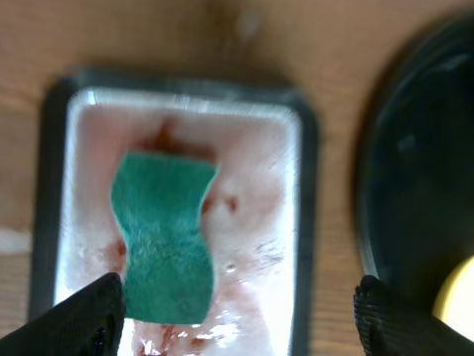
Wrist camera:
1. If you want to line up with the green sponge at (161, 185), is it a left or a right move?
left
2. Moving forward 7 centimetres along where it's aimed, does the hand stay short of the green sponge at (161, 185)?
yes
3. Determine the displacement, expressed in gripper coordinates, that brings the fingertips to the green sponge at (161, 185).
5.5 centimetres left, 3.4 centimetres down, 13.2 centimetres forward
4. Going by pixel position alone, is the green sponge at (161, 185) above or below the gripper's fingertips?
above
